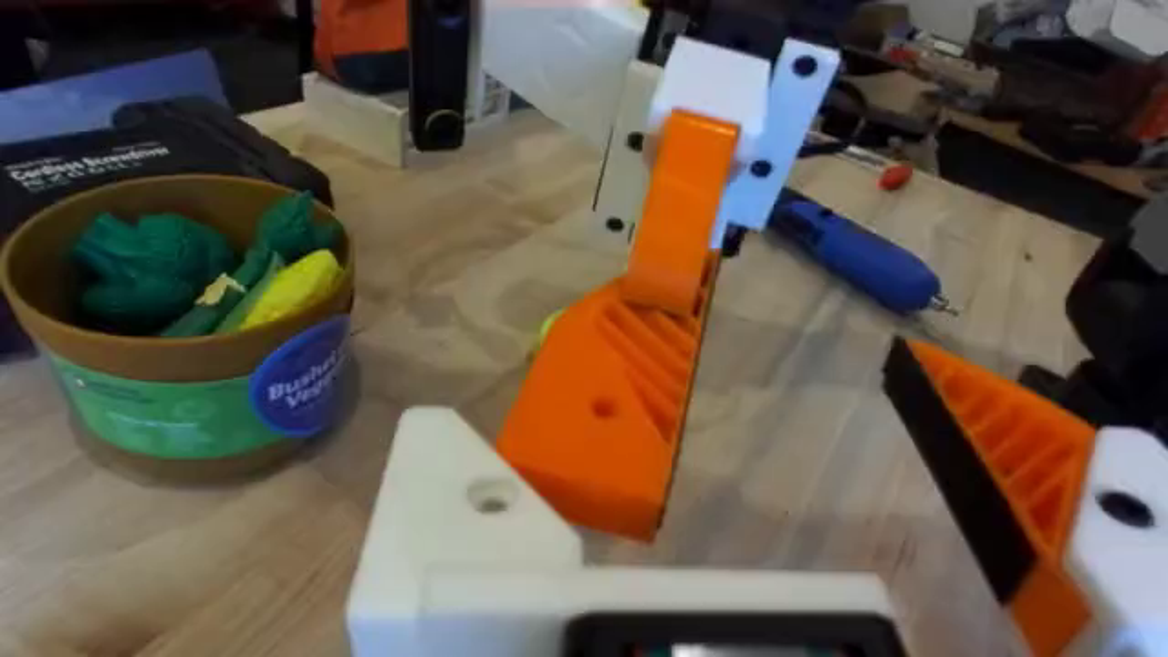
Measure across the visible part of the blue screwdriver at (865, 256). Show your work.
Actual size ≈ 4.5 cm
Edge pixels: (850, 281), (879, 235)
Size in the image = √((879 - 850)² + (281 - 235)²) = 54 px
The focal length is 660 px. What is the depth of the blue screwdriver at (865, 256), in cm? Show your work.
Distance from the camera = focal length · actual size / size in the image = 660 · 4.5 / 54 = 55.0 cm
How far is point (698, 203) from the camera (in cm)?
16.3
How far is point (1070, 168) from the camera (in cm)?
160.6
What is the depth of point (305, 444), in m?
0.345
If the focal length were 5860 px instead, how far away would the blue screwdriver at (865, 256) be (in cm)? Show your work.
Distance from the camera = focal length · actual size / size in the image = 5860 · 4.5 / 54 = 488.3 cm
